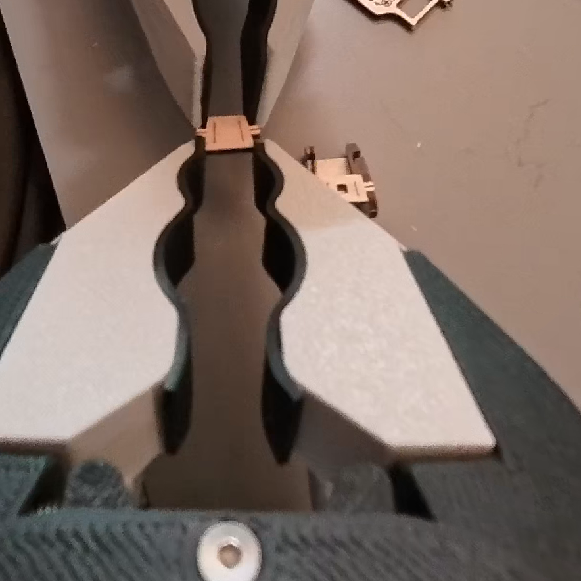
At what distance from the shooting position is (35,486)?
2.42 inches

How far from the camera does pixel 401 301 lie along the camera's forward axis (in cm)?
8.8

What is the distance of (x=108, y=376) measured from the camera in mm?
72

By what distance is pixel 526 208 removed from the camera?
19.6cm

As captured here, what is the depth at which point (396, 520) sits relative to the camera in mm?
60
